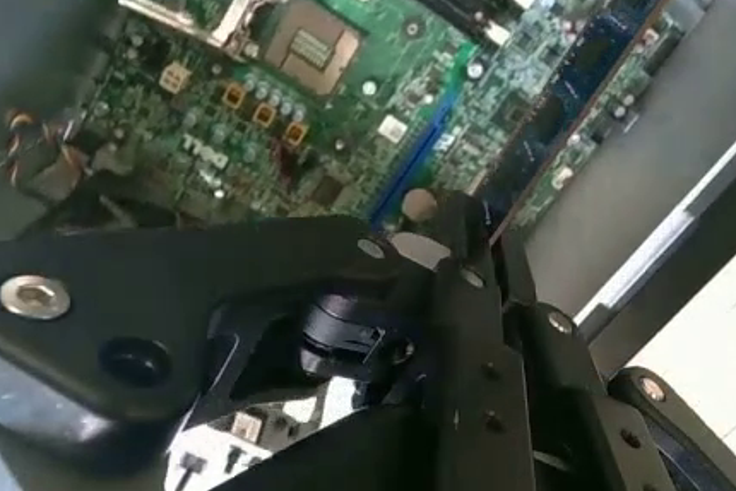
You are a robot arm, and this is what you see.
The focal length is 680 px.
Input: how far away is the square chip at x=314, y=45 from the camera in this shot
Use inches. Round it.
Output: 14 inches from the camera.
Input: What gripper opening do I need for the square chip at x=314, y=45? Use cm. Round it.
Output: Roughly 4 centimetres.
